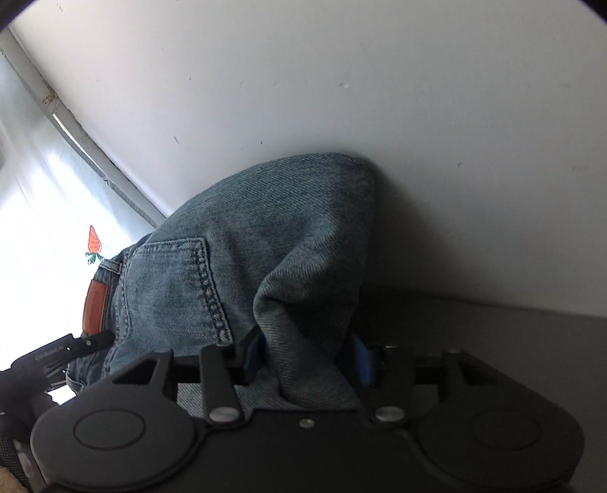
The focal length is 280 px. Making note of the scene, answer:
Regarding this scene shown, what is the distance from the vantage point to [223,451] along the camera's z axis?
0.044 meters

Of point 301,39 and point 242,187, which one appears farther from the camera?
point 242,187

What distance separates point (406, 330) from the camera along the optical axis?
0.215 meters

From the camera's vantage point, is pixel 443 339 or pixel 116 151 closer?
pixel 443 339

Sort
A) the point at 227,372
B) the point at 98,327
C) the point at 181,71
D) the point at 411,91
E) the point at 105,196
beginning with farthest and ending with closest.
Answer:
the point at 105,196 → the point at 98,327 → the point at 181,71 → the point at 411,91 → the point at 227,372

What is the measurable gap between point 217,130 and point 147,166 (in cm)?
19.3

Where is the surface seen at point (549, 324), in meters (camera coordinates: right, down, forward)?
(0.172, 0.043, 0.144)

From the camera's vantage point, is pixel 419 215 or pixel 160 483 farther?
pixel 419 215

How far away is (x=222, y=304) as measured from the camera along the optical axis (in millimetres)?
155

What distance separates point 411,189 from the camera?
15.1 cm

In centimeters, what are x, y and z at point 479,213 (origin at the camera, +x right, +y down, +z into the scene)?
(9.4, -2.8, 13.5)

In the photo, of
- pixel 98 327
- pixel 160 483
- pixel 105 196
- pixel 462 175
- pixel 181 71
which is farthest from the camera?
pixel 105 196

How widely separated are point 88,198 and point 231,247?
0.373m

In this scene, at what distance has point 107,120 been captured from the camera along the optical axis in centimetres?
26.4

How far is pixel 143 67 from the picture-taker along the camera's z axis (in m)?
0.158

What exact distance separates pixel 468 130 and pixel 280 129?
111mm

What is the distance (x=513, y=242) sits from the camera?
135 millimetres

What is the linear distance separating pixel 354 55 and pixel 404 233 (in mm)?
121

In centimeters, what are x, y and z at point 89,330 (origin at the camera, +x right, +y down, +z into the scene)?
(-25.2, 7.6, 24.4)

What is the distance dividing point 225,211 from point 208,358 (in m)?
0.112

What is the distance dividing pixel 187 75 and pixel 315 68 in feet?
0.337

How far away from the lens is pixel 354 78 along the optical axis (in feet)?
0.360

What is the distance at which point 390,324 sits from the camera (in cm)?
22.5
